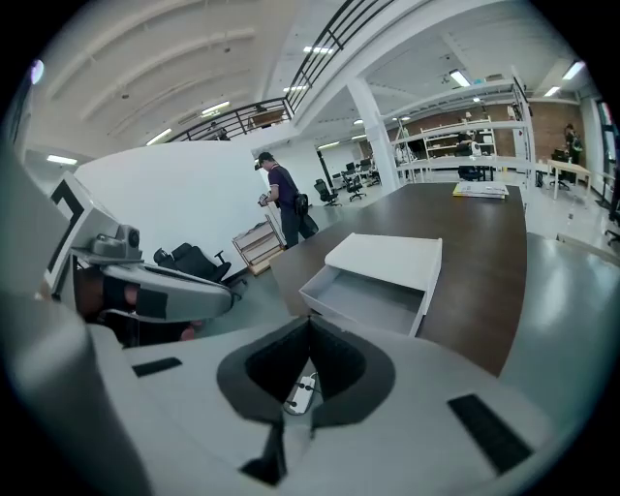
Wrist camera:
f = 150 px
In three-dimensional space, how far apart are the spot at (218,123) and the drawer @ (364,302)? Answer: 5.1 m
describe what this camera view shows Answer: A fisheye view over a grey gripper of a big open workspace, with an open white box-like drawer on a dark brown tabletop, a person in a cap standing beyond it, and desks, chairs and shelving in the back.
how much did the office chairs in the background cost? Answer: Can't tell from the photo.
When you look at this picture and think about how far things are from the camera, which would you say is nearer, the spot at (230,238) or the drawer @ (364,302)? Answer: The drawer @ (364,302)
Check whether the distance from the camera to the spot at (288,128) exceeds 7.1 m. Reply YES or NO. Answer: NO
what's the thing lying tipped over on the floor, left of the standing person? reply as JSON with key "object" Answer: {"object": "black office chair"}
